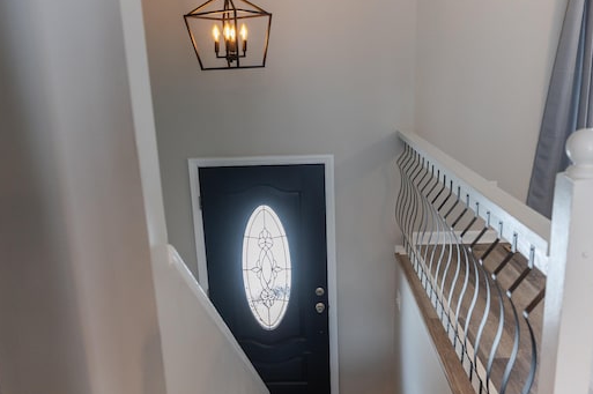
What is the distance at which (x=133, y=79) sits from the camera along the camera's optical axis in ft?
2.64

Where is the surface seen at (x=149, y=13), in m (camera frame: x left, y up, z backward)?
(1.03, 1.29, -3.36)

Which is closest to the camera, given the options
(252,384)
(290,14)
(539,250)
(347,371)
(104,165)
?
(104,165)

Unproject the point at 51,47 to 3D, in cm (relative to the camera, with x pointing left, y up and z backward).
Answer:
(38, 23, -74)

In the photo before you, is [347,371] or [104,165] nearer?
[104,165]

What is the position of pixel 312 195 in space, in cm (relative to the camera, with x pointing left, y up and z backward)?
(-12, 1, -356)

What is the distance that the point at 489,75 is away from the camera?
3621mm

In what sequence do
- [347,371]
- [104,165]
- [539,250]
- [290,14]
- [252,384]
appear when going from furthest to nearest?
1. [347,371]
2. [290,14]
3. [252,384]
4. [539,250]
5. [104,165]

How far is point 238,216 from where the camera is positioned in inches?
144

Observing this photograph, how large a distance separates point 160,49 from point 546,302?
10.1 ft

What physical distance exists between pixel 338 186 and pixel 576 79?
197cm

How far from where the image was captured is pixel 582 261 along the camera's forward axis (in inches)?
39.5

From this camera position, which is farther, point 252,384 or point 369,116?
point 369,116

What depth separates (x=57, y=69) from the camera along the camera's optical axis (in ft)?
2.44

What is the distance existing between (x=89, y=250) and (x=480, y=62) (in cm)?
349

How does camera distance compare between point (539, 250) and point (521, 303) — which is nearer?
point (539, 250)

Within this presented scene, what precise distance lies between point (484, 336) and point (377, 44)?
2.09 meters

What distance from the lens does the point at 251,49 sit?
133 inches

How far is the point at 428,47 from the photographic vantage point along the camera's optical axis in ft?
11.8

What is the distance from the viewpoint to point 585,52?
3.44 meters

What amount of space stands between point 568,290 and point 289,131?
8.59 feet

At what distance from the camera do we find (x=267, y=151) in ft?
11.5

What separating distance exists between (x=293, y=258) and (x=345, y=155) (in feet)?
3.00
